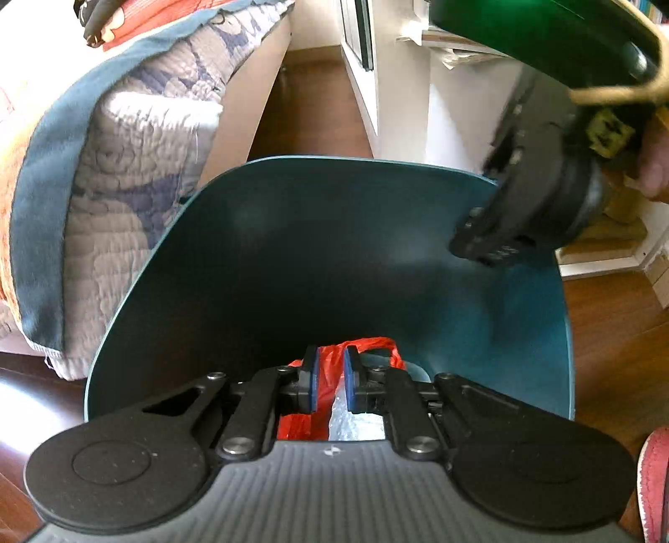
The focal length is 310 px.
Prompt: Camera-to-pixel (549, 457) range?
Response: The distance between the lens and pixel (549, 457) is 4.5 cm.

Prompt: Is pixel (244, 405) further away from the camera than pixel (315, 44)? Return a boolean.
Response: false

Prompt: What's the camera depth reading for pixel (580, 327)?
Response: From the lens, pixel (580, 327) is about 35.5 cm away.

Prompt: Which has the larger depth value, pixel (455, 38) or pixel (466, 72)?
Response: Comparing how far pixel (455, 38) and pixel (466, 72) are from the camera, the farther is pixel (466, 72).

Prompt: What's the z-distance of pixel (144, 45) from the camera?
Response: The distance between the lens and pixel (144, 45) is 17.5 cm.

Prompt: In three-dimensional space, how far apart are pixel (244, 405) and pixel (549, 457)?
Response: In the real scene, pixel (244, 405) and pixel (549, 457) are separated by 7.5 cm, point to point.

